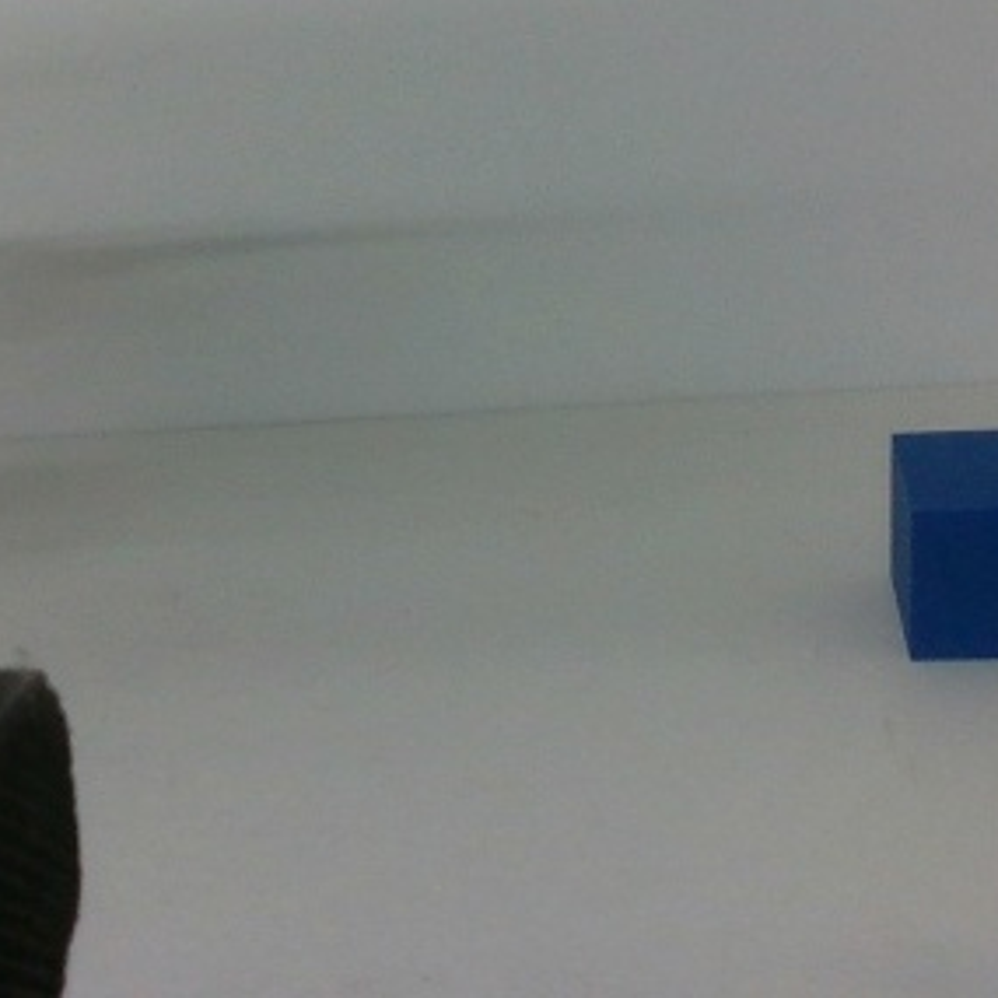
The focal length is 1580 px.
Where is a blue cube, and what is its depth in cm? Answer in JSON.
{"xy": [996, 509], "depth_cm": 43.9}
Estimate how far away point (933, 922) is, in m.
0.373
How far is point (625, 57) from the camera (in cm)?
60.6
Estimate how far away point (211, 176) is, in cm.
64.1
